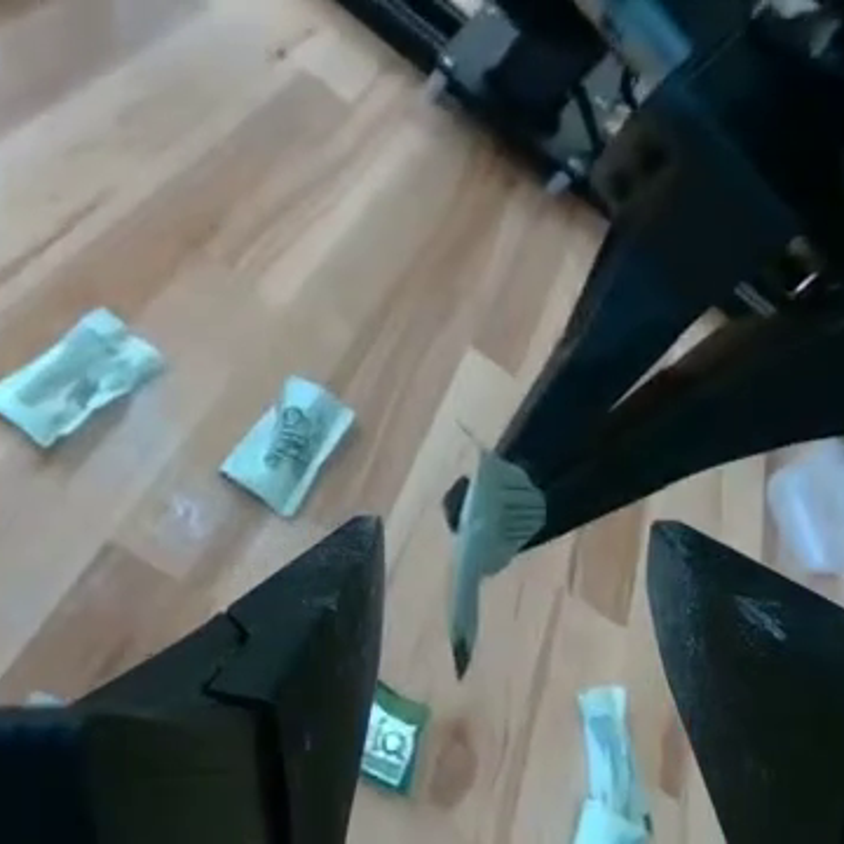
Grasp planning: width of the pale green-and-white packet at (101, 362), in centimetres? About 2.8 cm.
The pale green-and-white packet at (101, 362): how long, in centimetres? About 5.7 cm.
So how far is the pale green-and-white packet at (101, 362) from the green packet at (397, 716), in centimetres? About 17.3 cm.
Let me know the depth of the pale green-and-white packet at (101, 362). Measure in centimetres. About 28.8 cm.
